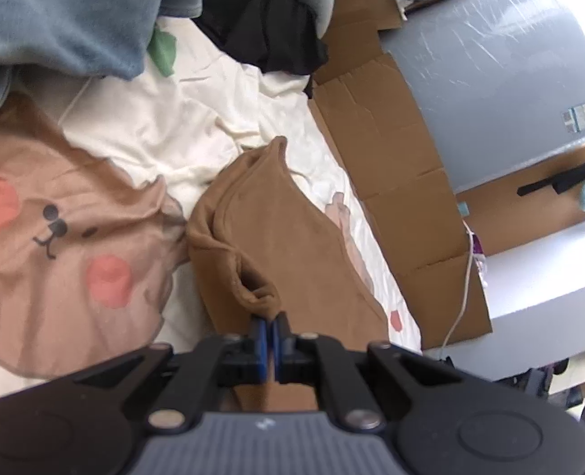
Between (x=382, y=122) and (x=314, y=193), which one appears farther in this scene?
(x=382, y=122)

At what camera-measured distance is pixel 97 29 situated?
0.475 ft

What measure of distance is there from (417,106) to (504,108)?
213mm

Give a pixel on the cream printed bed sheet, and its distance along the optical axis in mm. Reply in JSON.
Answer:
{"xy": [160, 123], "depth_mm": 243}

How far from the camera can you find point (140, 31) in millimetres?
168

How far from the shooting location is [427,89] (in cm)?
65.0

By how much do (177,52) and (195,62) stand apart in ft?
0.083

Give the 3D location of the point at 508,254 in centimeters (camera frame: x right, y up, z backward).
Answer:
(65.3, -4.9, -86.0)

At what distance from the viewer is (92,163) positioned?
18.4 cm

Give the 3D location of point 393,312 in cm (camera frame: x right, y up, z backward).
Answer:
(20.8, -15.2, -65.0)

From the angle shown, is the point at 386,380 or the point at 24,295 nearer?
the point at 386,380

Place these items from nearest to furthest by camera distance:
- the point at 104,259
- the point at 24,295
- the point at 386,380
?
the point at 386,380 < the point at 24,295 < the point at 104,259

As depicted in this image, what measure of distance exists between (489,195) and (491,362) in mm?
490

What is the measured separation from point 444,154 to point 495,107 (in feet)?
0.569

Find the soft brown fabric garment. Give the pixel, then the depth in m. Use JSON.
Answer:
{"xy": [269, 235], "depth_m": 0.327}

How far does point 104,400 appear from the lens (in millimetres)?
58

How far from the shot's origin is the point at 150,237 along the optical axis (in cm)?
21.7

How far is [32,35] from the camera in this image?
0.099m

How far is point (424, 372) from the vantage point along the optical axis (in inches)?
3.10
